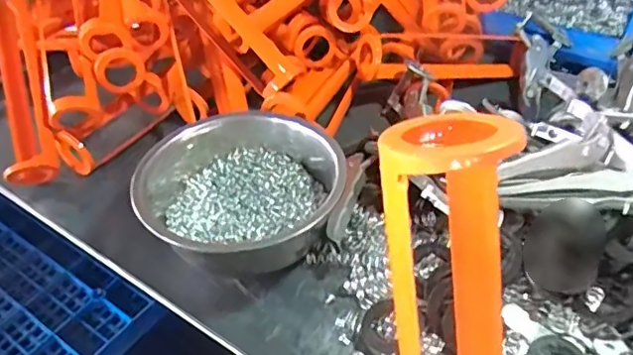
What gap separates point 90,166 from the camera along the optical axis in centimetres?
60.7

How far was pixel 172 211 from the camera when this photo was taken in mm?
529

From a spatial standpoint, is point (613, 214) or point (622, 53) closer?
point (613, 214)

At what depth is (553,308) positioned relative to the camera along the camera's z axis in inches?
17.46

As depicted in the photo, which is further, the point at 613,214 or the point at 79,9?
the point at 79,9

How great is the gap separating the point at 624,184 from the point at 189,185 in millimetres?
389

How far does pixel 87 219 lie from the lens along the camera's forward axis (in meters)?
0.575

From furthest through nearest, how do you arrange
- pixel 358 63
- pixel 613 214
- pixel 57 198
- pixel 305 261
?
pixel 358 63 → pixel 57 198 → pixel 305 261 → pixel 613 214

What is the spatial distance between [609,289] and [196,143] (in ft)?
1.276

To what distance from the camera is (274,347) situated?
0.442m

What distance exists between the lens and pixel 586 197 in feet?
1.480

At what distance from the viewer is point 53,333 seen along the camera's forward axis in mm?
692

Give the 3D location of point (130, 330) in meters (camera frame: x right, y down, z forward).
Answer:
(-0.228, 0.188, 0.678)

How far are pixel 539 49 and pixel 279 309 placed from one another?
457mm

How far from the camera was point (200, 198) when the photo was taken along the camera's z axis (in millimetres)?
546

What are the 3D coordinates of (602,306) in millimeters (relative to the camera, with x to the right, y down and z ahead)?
(225, 102, 434)

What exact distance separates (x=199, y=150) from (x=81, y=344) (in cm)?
32.1

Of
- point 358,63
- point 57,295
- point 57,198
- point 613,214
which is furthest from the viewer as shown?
point 57,295

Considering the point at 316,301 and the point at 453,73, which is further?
the point at 453,73

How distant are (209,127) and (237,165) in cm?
4.8

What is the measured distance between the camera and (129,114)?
698 millimetres

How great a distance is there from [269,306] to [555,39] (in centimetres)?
50.4

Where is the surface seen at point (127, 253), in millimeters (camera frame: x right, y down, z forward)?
(-184, 74, 538)
